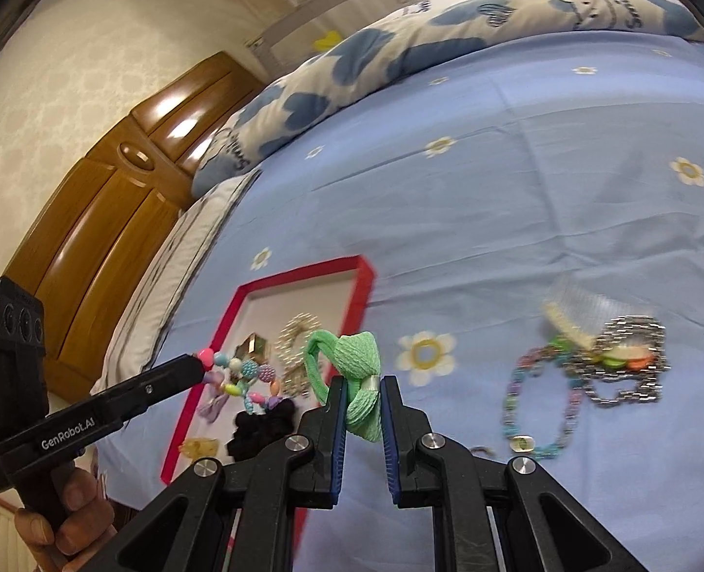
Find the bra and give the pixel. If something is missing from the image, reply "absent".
absent
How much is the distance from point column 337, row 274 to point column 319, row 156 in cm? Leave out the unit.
39.2
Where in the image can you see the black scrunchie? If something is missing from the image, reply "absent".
column 262, row 426
